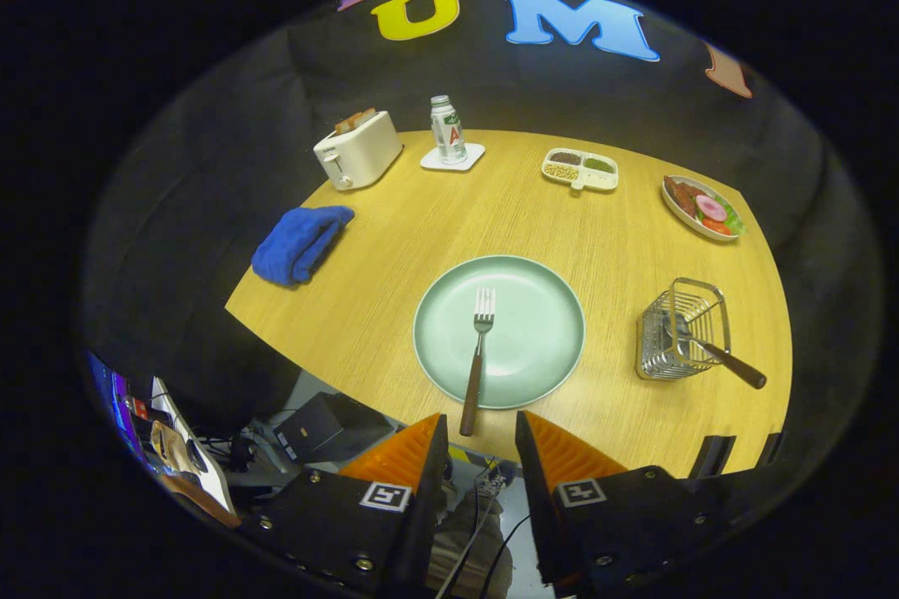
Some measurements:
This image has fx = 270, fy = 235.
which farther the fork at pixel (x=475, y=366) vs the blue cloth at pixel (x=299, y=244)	The blue cloth
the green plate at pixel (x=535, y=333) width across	21.1 centimetres
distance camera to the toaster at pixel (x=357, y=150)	45.0 centimetres
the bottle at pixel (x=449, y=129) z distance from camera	44.8 centimetres
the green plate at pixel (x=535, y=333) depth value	33.5 centimetres
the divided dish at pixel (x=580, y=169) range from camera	46.8 centimetres
